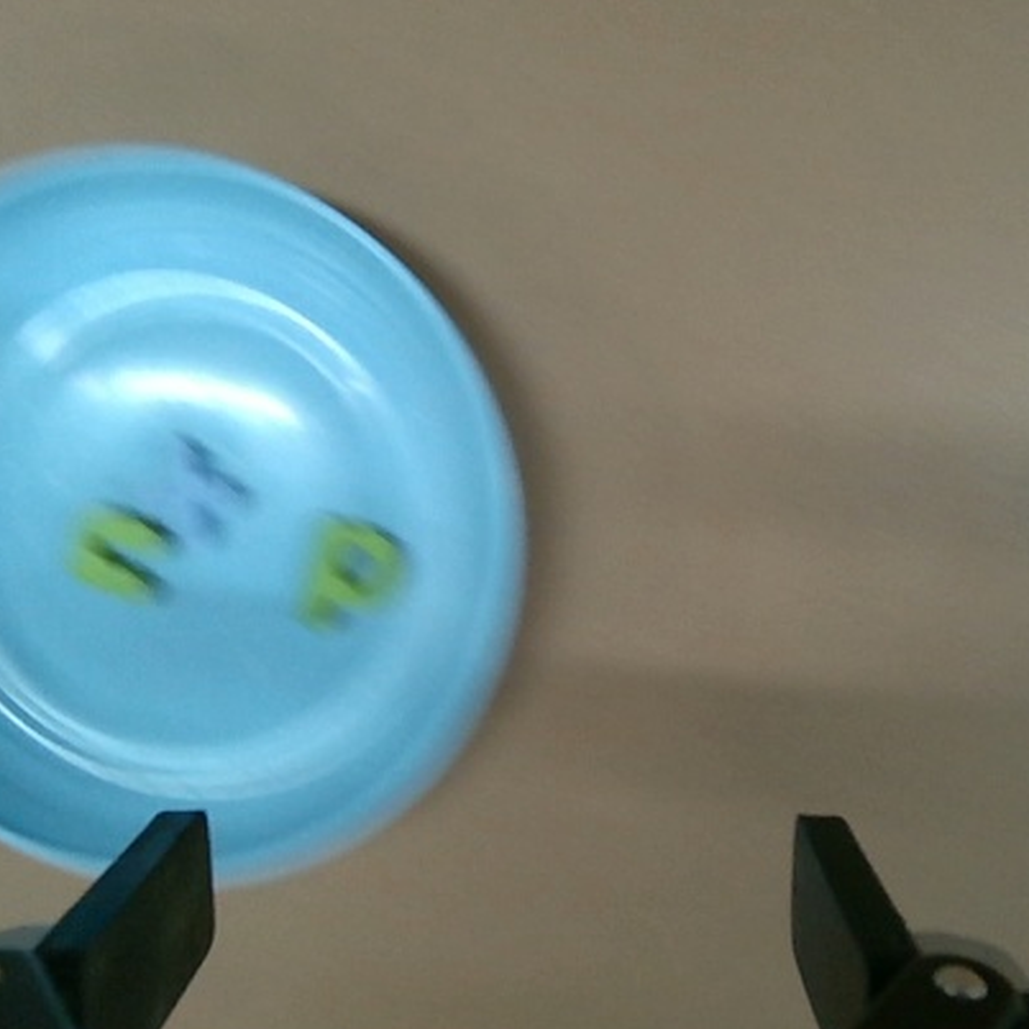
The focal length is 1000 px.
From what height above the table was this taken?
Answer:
28.7 centimeters
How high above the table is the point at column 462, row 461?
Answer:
1.6 centimeters
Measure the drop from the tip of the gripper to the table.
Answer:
13.1 centimeters
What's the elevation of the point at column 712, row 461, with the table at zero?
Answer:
0.0 centimeters
